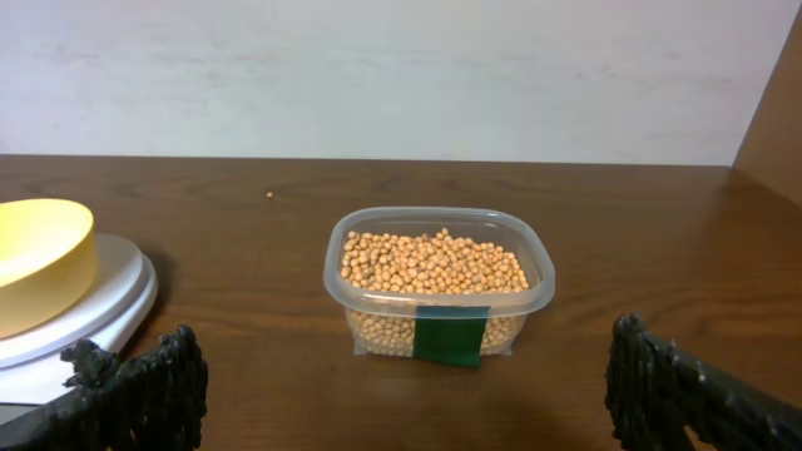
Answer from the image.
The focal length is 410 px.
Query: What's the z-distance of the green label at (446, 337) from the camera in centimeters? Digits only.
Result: 27.2
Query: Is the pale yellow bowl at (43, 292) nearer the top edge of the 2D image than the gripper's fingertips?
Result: yes
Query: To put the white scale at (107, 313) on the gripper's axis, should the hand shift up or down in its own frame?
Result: down
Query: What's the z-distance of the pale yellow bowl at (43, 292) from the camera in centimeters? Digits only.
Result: 25.1
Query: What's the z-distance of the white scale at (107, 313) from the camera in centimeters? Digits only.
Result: 28.1
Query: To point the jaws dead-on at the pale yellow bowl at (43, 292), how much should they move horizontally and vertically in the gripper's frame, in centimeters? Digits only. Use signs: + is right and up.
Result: -22.1, -7.2
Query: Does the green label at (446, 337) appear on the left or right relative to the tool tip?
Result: right
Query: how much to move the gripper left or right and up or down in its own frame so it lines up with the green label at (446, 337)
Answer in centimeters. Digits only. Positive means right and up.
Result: 3.2, -11.1
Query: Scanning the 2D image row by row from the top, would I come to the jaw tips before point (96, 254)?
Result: no
